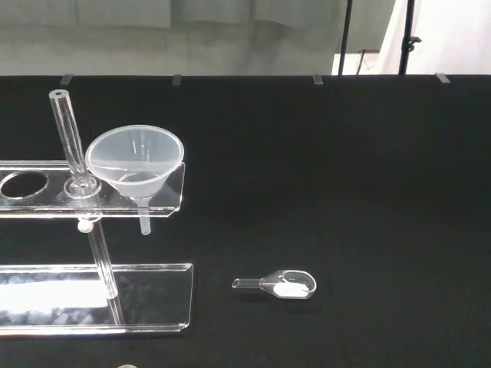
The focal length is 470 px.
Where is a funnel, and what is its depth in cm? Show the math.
Pixel: (136, 162)
Endpoints: (86, 151), (162, 185)
Span in pixels = √((162 − 86)² + (185 − 151)²) = 83 px
Actual span ≈ 7.9 cm
Distance = focal length × actual span / span in pixels = 470 × 7.9 / 83 = 44.7 cm
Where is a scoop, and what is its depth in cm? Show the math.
Pixel: (281, 285)
Endpoints: (232, 284), (316, 284)
Span in pixels = 316 − 232 = 84 px
Actual span ≈ 10.8 cm
Distance = focal length × actual span / span in pixels = 470 × 10.8 / 84 = 60.4 cm
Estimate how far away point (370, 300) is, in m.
0.595
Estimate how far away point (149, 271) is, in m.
0.617
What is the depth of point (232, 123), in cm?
90.2
